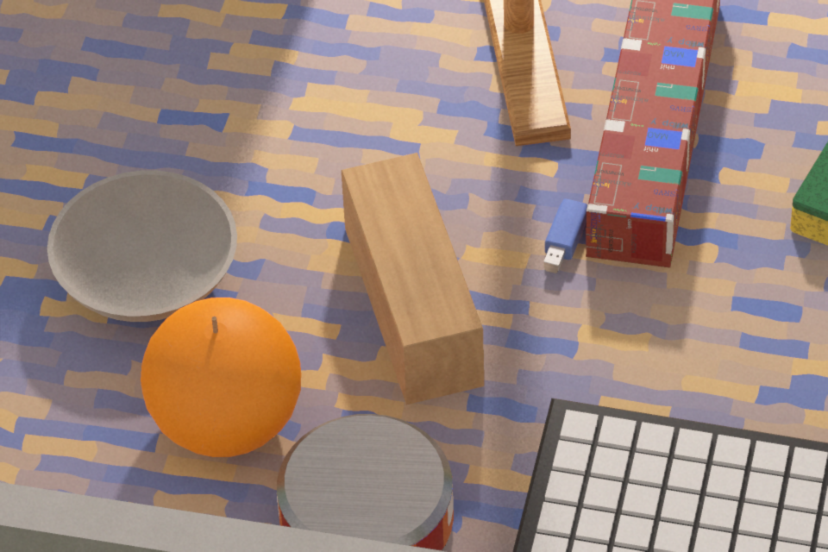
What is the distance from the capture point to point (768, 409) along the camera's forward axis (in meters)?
1.681

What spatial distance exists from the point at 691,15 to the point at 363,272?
23.3 centimetres

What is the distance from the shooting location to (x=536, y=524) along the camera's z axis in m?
1.624

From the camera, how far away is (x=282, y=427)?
1652 mm

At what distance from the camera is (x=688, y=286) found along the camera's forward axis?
173.3 centimetres

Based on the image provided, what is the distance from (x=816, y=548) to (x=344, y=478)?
0.751 ft

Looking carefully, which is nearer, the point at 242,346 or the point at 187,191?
the point at 242,346

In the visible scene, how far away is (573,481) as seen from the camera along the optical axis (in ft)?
5.366

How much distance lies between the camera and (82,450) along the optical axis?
1.677 m

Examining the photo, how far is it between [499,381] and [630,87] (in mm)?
183

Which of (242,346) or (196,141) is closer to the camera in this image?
(242,346)

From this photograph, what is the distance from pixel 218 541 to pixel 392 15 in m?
0.604

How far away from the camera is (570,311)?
1.724m

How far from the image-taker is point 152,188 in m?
1.757

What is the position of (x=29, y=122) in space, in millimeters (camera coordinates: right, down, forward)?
(-208, -83, 1818)

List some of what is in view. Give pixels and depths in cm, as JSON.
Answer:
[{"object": "block", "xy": [413, 279], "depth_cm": 167.9}, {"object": "bowl", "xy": [142, 245], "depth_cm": 175.6}]

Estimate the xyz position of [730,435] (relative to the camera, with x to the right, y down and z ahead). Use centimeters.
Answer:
(15.6, 7.8, 165.4)

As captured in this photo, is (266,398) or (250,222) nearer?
(266,398)
